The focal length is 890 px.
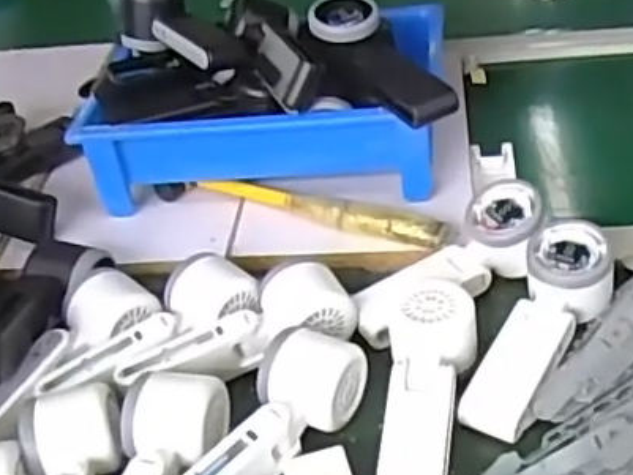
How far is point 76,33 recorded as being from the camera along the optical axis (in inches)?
58.88

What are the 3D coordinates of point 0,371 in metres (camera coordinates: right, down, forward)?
(-0.210, 0.090, 0.603)

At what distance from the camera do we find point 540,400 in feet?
1.852

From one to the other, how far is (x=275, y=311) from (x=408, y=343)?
101mm

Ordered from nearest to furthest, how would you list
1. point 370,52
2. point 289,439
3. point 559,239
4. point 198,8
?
point 289,439, point 559,239, point 370,52, point 198,8

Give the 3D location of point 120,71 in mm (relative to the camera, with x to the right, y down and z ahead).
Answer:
(-167, -142, 770)

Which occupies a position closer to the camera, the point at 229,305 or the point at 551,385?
the point at 551,385

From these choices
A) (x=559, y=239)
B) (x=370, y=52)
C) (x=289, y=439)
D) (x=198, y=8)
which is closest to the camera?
(x=289, y=439)

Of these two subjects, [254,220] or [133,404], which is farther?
[254,220]

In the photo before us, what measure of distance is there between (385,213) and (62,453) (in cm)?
29.5

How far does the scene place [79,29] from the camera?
1493mm

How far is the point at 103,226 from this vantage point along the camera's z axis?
2.585 feet

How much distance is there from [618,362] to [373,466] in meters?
0.175

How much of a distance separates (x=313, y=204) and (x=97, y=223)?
0.200 meters

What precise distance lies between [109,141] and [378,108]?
228 mm

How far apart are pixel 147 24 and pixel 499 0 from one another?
474mm

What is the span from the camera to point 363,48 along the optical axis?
731 mm

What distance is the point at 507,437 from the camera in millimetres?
558

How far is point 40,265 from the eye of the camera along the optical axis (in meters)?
0.687

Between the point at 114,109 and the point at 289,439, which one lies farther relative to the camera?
the point at 114,109

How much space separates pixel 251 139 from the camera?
75.3cm

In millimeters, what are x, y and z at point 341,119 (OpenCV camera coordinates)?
(21, -95, 718)

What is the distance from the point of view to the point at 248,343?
24.51 inches
